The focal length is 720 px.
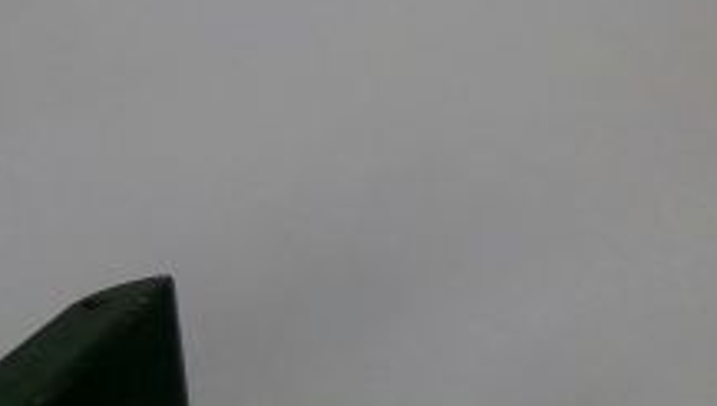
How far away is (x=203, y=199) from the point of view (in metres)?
0.21

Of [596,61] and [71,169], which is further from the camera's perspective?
[596,61]

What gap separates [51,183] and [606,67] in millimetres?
197

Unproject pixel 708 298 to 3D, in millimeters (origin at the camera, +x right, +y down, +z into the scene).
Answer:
(96, 26, 186)

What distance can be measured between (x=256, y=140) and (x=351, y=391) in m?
0.10

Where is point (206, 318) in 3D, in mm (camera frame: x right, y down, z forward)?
(-37, 29, 180)

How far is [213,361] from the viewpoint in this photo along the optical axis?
0.17 m

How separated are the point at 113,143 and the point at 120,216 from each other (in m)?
0.03

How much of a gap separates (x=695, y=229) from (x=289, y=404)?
0.427 ft

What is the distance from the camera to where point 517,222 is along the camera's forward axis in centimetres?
20.7

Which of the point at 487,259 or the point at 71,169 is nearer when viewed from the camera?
the point at 487,259

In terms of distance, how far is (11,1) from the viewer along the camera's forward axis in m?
0.29

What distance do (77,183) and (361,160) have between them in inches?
3.26

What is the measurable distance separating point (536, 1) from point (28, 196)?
212 millimetres

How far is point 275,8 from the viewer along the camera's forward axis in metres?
0.30

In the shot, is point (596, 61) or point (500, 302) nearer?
point (500, 302)

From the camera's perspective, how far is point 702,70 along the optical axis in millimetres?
273

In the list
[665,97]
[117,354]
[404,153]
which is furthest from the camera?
[665,97]

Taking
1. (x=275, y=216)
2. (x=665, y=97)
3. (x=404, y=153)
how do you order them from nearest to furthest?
1. (x=275, y=216)
2. (x=404, y=153)
3. (x=665, y=97)

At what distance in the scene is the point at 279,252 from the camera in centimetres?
19.7

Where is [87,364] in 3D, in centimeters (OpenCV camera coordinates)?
(-2.7, 1.6, 7.4)

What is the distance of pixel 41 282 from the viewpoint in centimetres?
18.8

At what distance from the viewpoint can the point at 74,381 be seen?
71 millimetres
